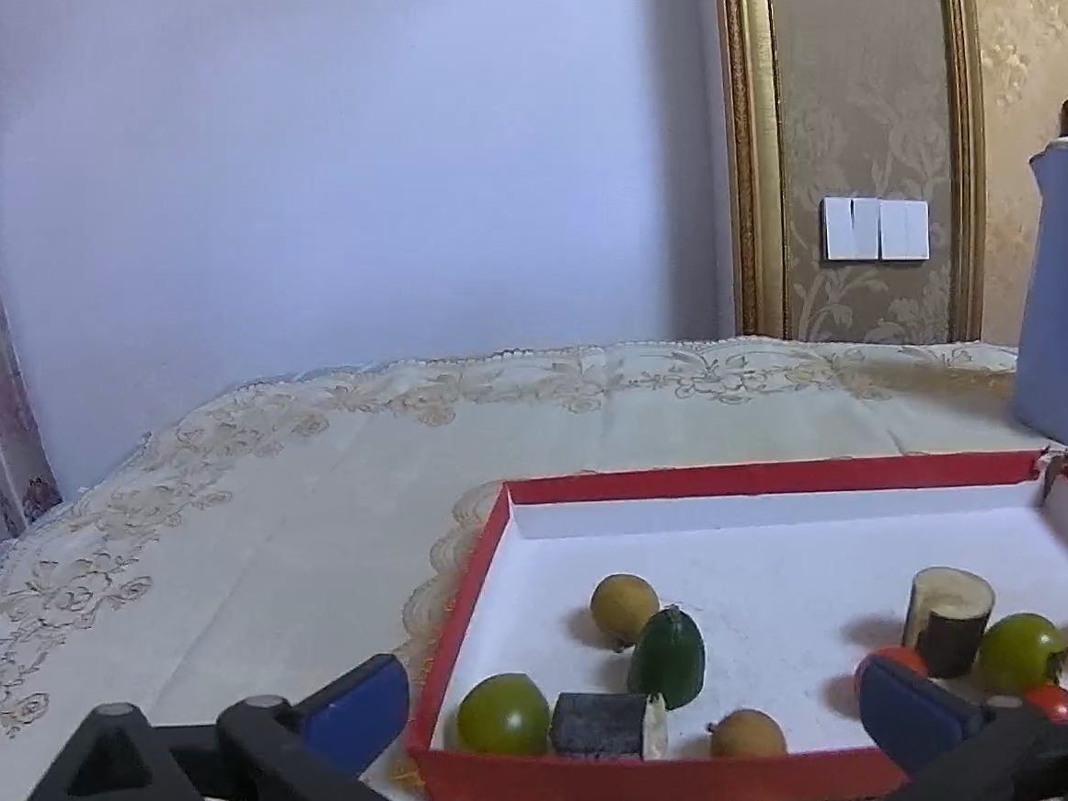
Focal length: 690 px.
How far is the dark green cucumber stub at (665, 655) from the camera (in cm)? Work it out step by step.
Actual size: about 2.7 cm
Edges: (637, 641), (703, 674)
Size in the image = sqrt((703 - 637)^2 + (674 - 641)^2) = 74 px
Depth = focal length * actual size / size in the image = 690 * 2.7 / 74 = 25.2 cm
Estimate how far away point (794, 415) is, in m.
0.501
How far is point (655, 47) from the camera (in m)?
0.809
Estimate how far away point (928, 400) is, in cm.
52.0
